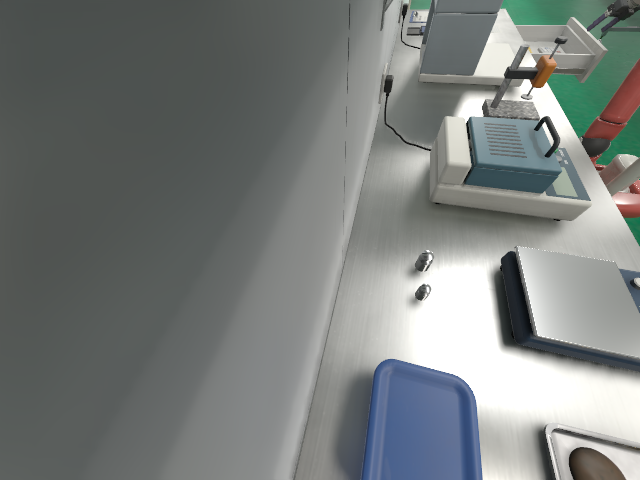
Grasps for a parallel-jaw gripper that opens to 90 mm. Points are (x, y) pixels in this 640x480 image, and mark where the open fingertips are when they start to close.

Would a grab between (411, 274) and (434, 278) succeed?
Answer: No

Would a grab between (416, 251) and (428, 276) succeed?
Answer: Yes

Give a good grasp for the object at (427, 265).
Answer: [[413, 257], [434, 268]]

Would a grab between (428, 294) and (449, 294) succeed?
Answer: No

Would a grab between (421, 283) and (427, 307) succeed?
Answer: Yes

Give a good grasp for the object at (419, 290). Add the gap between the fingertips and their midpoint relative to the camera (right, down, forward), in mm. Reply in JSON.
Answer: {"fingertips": [[411, 295], [432, 294]], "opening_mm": 42, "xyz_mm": [204, 110, 486]}

